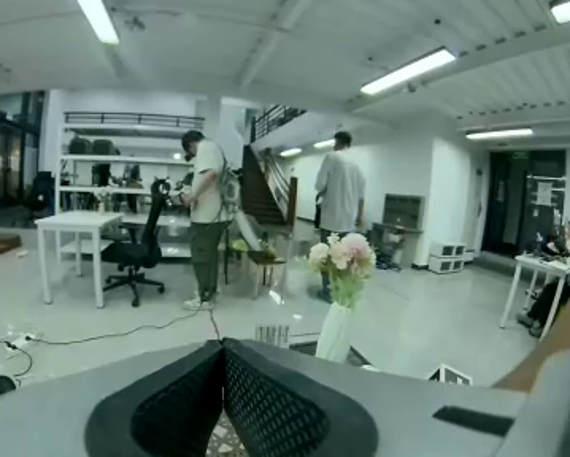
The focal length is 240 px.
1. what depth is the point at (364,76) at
3.19 m
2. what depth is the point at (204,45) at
2.36 m
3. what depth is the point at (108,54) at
1.99 m
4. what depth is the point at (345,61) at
2.79 m
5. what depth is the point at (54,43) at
1.54 m
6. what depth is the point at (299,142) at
5.48 m
